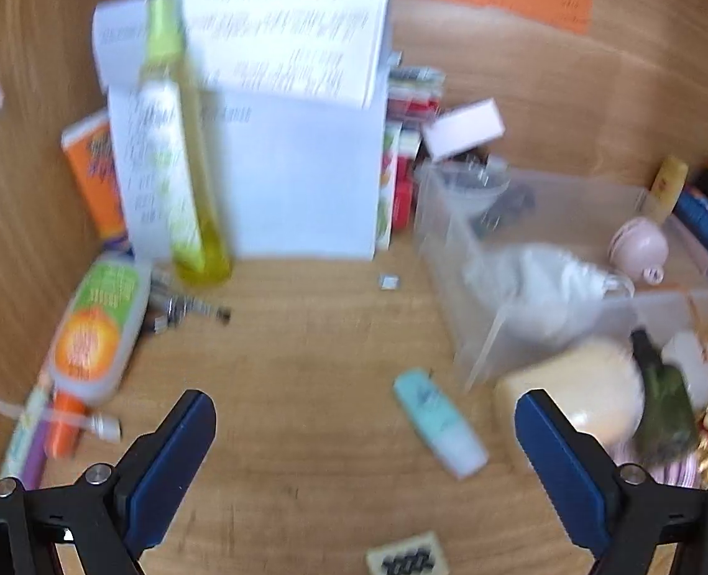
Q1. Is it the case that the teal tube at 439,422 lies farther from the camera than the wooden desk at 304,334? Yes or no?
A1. No.

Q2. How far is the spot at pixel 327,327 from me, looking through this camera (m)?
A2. Estimated at 0.263 m.

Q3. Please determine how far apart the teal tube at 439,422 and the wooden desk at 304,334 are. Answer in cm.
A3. My estimate is 10.9 cm.

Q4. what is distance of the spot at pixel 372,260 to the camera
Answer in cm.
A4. Maybe 31.7 cm.

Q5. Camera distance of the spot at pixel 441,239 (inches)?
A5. 10.2 in.

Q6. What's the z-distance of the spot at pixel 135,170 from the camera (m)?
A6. I'd estimate 0.251 m.

